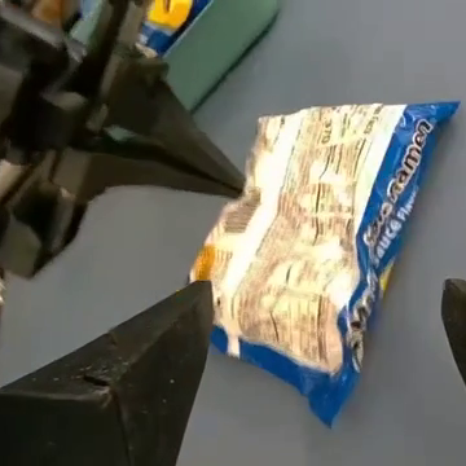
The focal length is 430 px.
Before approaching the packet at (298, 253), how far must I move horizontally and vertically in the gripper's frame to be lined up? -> left by 1.0cm, down by 2.1cm
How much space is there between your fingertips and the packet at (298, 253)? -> 8.3cm
